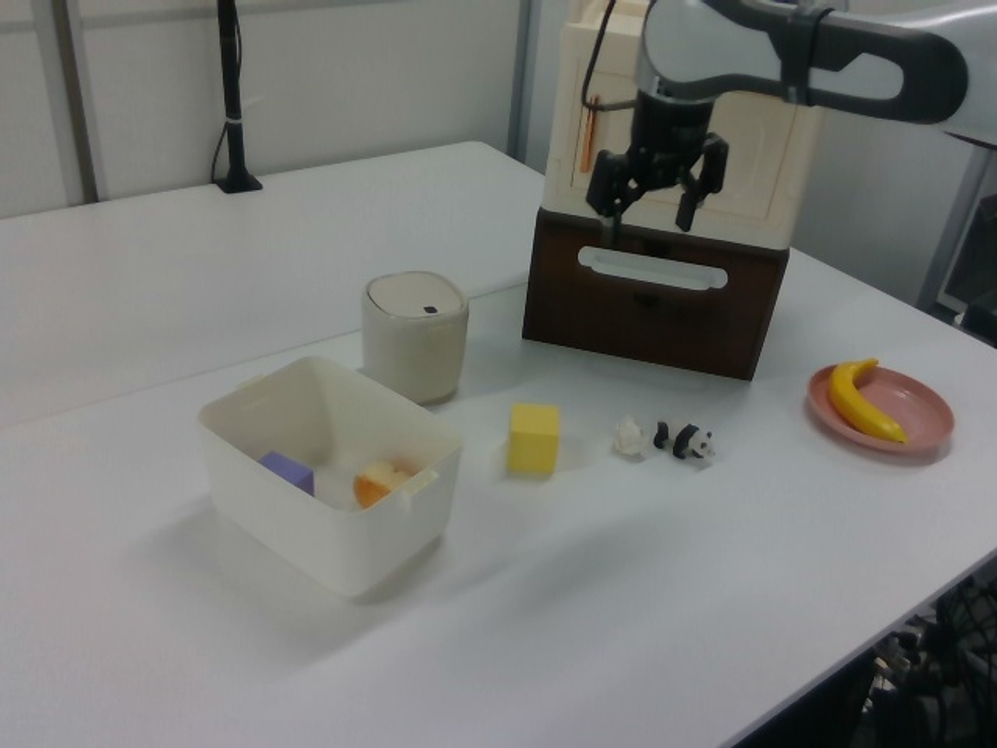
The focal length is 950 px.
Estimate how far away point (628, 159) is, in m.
0.945
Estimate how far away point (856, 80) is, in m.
0.652
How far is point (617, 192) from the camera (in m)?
0.983
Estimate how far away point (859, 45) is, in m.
0.642
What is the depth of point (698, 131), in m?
0.916
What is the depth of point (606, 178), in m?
0.942
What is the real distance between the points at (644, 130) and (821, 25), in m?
0.277
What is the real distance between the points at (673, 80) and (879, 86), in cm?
16.5
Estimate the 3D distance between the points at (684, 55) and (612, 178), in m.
0.221
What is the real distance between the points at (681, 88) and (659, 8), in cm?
6.3
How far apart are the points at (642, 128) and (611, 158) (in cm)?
4.1
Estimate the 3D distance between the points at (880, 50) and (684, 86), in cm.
15.9
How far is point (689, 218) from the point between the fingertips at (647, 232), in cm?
4.7
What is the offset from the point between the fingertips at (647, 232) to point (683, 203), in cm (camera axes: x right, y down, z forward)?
3.9, -3.2, 0.2
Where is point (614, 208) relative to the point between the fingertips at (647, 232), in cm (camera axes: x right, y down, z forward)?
-4.2, -1.7, -5.7
